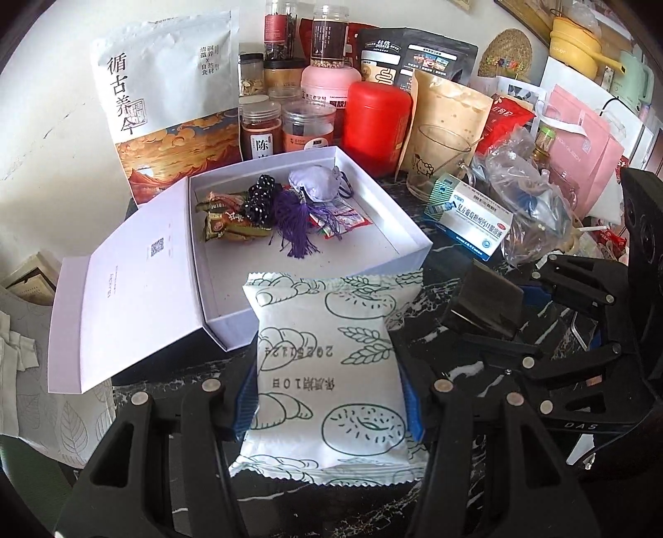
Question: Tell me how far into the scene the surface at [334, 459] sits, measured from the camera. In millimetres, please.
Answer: Estimated at 67 millimetres.

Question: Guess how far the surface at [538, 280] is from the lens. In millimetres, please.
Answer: It's 125 millimetres away.

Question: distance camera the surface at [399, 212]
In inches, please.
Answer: Around 10.9 inches.

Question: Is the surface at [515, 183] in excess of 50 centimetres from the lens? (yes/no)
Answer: no

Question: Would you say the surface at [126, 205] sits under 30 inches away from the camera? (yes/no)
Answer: yes

